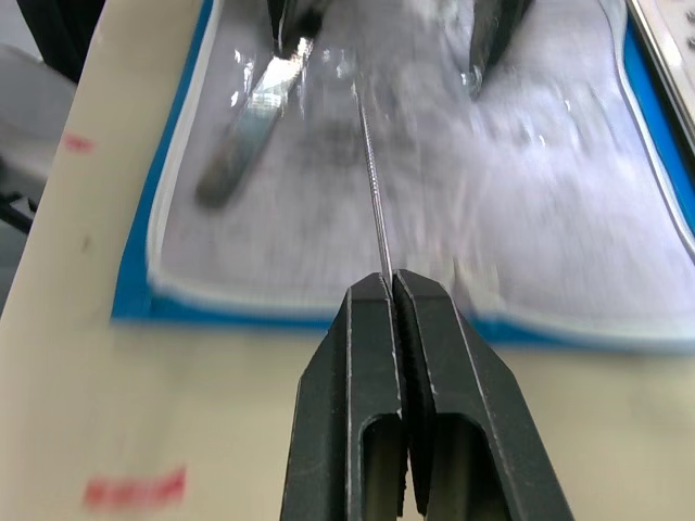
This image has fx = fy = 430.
depth to pixel (291, 254) = 13 centimetres.
pixel (314, 364) range from camera = 7 centimetres.
pixel (260, 164) distance from lens = 14 centimetres.
camera range to pixel (414, 299) = 7 centimetres.
pixel (553, 165) to pixel (313, 251) dist = 9 centimetres.
real distance pixel (260, 164) to pixel (314, 364) = 9 centimetres.
